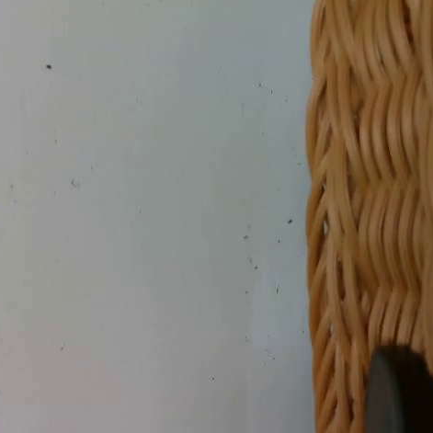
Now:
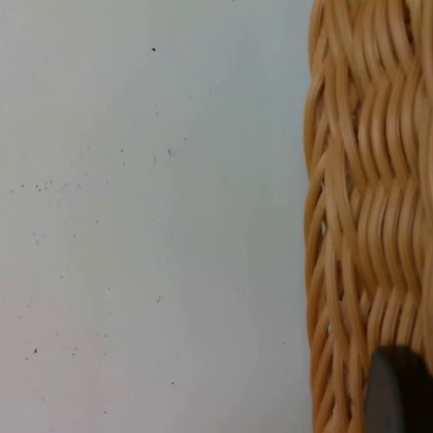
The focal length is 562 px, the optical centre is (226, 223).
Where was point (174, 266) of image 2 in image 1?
[102, 316]
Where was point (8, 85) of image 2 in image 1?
out of view
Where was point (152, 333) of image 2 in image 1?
[76, 392]
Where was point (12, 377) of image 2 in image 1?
out of view
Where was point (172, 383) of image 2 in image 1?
out of view
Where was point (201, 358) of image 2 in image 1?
[134, 414]
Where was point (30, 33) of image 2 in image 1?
out of view
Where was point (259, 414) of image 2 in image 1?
out of view
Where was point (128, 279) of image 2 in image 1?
[47, 335]
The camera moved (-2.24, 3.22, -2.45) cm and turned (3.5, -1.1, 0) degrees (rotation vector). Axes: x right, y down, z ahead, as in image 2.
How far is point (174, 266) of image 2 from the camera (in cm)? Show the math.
Match in image 1: (102, 316)
Lens distortion: small
Corrected for the turn = (102, 316) rotated by (-3.5, 1.1, 0) degrees = (112, 351)
Disparity in y = 351 - 266 = 85 px
Pixels from centre = 351 - 223 = 128 px
Depth = (focal length * move down - pixels from centre * move ahead) / disparity = (562 * 3.22 - 128 * (-2.45)) / 85 = (1809.64 - (-313.6)) / 85 = 2123.24 / 85 = 25.0 cm
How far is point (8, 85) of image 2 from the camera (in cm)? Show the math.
Match in image 1: out of view, so can't triangulate
Depth ≈ 21.5 cm
